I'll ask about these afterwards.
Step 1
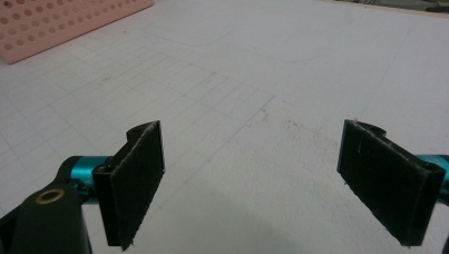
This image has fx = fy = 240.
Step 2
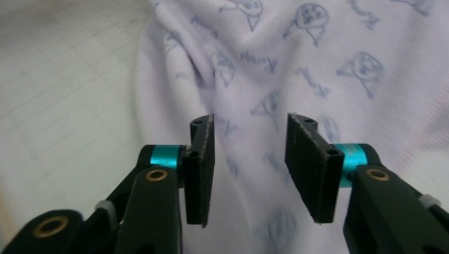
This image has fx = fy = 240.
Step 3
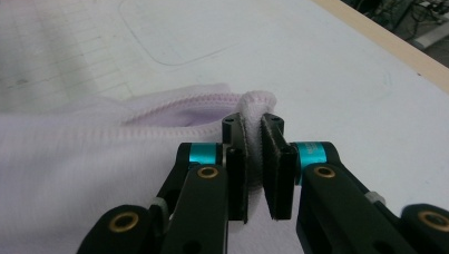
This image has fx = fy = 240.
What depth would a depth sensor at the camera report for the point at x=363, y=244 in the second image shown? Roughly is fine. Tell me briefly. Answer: Roughly 65 millimetres.
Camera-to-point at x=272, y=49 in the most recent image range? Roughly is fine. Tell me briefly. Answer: Approximately 260 millimetres.
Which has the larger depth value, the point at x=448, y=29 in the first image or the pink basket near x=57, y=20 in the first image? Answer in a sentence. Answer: It's the pink basket near x=57, y=20 in the first image.
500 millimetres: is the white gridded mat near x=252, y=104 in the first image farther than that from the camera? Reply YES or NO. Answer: NO
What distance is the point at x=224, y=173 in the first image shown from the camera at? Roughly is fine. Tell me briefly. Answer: 174 millimetres or so.
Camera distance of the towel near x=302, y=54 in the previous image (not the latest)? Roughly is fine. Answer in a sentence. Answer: I'd say 197 millimetres.
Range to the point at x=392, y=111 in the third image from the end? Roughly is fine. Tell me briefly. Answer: Close to 202 millimetres.
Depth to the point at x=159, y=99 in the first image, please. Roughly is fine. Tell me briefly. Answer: Around 245 millimetres.
